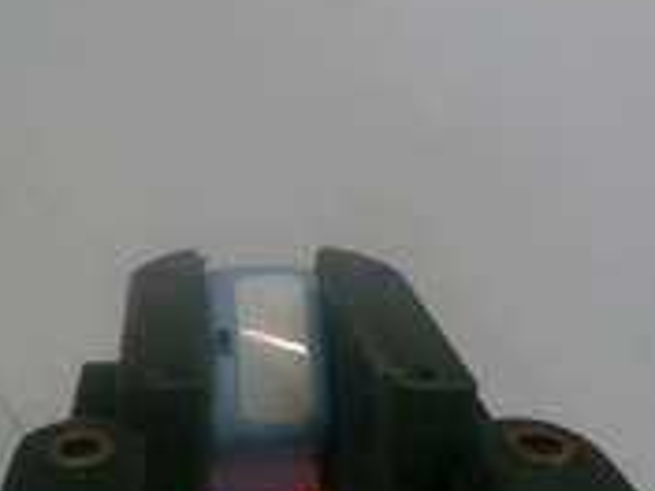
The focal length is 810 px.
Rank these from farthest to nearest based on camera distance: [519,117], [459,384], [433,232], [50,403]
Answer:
[519,117] → [433,232] → [50,403] → [459,384]

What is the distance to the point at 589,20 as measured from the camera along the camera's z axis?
0.278m

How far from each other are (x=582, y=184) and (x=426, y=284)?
0.187 feet

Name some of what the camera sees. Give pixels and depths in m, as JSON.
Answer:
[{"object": "blue tube", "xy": [266, 370], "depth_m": 0.091}]

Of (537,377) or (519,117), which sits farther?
(519,117)

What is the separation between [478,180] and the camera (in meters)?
0.230

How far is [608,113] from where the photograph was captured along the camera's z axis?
251 mm

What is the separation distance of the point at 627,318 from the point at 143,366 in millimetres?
157

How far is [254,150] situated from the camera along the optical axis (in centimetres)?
22.9

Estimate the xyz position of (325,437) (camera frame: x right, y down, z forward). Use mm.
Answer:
(0, 21, 90)

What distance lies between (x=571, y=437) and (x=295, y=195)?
5.89 inches

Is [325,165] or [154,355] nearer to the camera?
[154,355]

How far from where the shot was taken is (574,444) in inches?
2.98

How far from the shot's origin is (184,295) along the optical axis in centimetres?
9.1

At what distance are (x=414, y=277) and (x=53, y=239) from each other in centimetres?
9.2

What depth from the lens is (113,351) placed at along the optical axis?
185 millimetres

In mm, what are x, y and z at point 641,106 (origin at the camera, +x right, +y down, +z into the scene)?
(89, -40, 254)

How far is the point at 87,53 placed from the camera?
0.248 m
